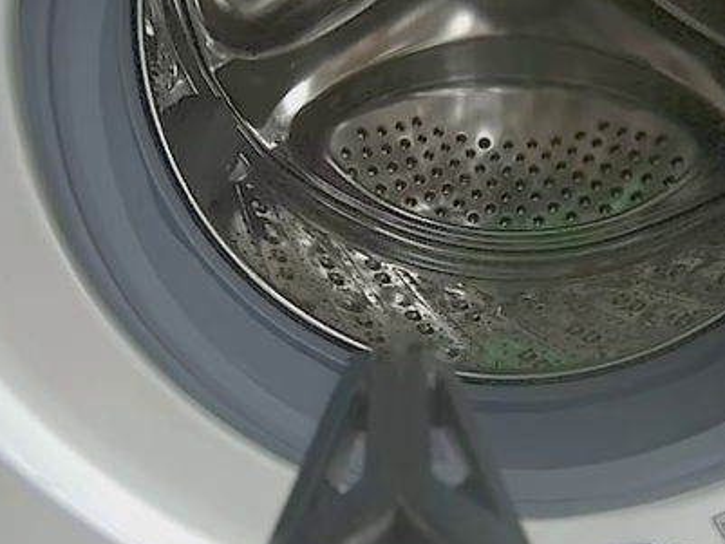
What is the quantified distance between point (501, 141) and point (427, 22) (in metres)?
0.112

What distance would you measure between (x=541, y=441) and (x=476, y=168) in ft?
1.230

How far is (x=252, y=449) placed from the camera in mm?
403

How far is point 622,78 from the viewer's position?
2.206 ft

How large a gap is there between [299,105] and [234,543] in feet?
1.311

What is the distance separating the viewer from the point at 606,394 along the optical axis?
411 mm

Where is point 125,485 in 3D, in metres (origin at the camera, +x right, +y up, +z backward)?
(-0.111, -0.101, -0.422)

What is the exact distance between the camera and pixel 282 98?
729mm

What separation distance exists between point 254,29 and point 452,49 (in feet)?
0.504

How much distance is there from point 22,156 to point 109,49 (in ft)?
0.172

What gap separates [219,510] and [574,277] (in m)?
0.399

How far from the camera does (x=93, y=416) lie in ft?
1.337

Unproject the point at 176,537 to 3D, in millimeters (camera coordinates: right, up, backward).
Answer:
(-89, -127, -427)

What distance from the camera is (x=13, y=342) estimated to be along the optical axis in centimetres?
39.2

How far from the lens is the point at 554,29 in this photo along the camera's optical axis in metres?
0.660

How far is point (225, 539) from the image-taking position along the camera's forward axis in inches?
16.95

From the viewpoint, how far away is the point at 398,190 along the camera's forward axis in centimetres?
75.7

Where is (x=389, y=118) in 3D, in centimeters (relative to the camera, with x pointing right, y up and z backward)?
(2.2, 12.2, -72.5)
